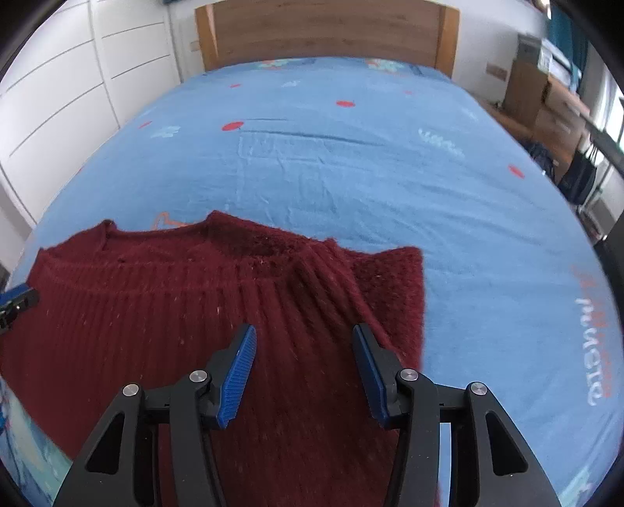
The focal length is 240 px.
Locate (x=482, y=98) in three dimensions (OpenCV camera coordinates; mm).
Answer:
(1100, -1067, 928)

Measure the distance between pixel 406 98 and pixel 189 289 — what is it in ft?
2.077

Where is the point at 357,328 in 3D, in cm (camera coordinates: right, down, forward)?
(2.3, 2.8, 10.7)

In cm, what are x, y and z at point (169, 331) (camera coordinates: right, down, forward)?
(-8.5, 4.0, 12.7)

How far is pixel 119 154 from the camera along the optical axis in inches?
14.72

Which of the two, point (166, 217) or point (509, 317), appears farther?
point (166, 217)

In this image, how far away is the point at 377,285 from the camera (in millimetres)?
134

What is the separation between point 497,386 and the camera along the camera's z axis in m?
0.119

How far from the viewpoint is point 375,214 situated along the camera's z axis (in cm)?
21.5

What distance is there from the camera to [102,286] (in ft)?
0.475

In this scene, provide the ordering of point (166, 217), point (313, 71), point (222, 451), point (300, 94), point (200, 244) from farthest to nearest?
point (313, 71)
point (300, 94)
point (166, 217)
point (200, 244)
point (222, 451)

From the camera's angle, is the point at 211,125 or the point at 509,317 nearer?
the point at 509,317

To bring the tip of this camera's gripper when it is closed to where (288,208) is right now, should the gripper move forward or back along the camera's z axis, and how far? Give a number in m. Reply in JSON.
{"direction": "forward", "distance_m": 0.091}

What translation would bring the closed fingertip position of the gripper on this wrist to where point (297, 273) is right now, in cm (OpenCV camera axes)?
(-0.7, -3.2, 1.6)

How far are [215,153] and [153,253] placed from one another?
19.4 centimetres

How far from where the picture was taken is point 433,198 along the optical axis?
0.231 meters

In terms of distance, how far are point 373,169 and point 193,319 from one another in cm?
24.4

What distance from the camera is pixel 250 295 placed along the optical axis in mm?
141

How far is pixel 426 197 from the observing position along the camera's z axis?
0.232 meters

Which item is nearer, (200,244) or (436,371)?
(436,371)

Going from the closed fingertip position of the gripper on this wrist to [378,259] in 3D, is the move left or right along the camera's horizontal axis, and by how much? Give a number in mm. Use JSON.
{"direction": "right", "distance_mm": 42}

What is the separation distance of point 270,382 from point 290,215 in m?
0.148

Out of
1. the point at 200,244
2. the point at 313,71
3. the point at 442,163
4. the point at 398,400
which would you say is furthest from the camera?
the point at 313,71

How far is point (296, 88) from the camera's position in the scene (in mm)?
494

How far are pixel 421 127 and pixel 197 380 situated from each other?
0.472 meters

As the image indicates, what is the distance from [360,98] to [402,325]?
1.726ft

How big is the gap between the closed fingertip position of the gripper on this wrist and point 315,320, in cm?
0.8
